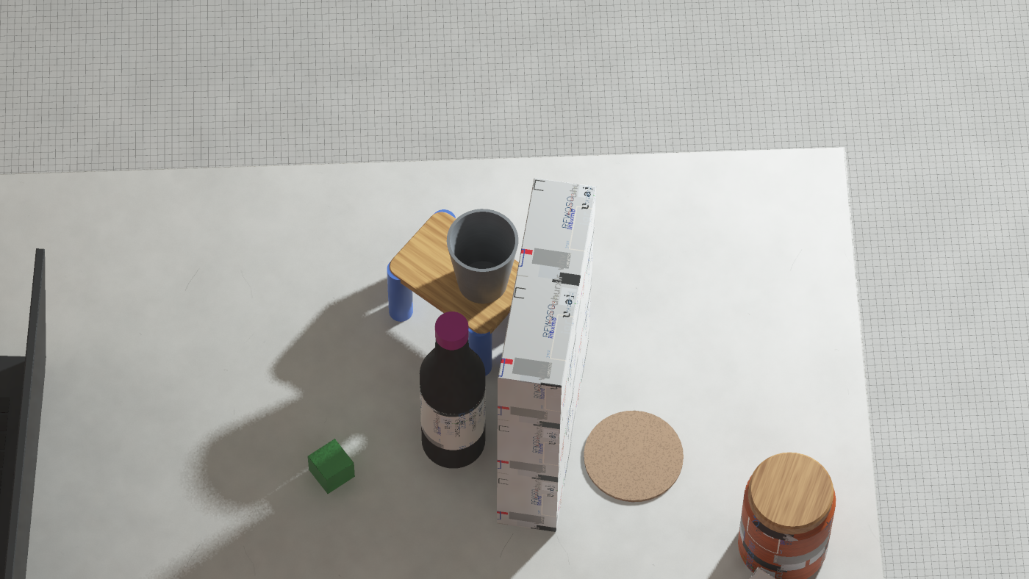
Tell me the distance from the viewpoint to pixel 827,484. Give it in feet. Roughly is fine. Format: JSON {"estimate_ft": 12}
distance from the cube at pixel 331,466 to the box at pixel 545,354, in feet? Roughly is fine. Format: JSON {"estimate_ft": 1}
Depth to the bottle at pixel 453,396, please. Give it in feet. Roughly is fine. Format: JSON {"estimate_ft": 12}
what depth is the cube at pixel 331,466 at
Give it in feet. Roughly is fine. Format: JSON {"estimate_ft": 12}
